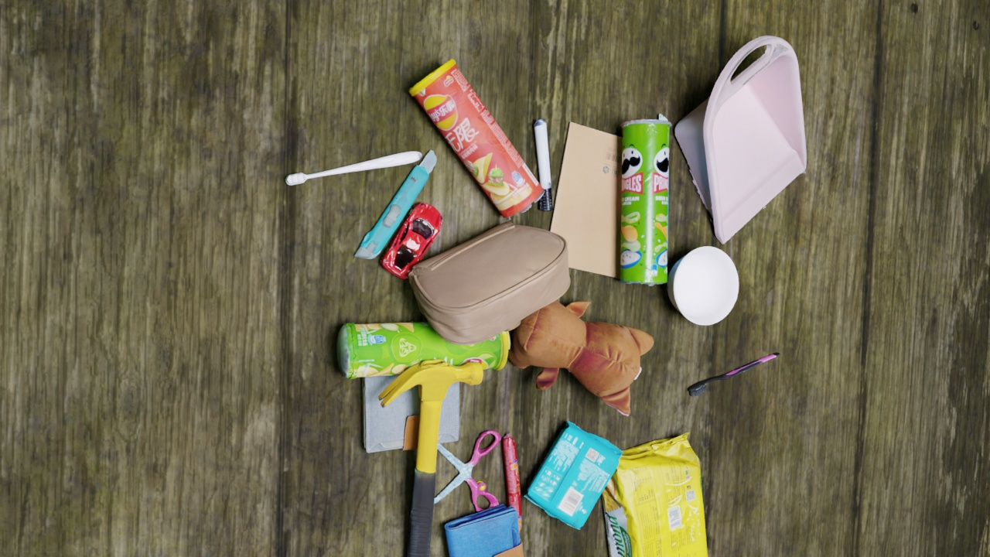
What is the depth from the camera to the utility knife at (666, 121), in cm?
108.3
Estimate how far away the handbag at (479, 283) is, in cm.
91.9
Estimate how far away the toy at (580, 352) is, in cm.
99.2
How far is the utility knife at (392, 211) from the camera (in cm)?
93.7
